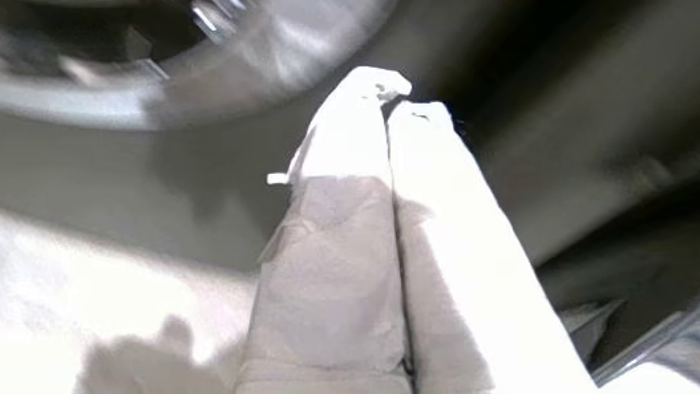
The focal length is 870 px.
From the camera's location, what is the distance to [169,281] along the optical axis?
0.92 m

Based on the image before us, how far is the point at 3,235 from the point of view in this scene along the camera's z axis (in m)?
0.89

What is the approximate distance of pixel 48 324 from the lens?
0.88 meters

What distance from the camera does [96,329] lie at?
888 millimetres

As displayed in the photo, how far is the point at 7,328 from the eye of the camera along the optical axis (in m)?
0.86

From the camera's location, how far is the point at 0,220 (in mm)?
892

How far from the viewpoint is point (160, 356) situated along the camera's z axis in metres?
0.90
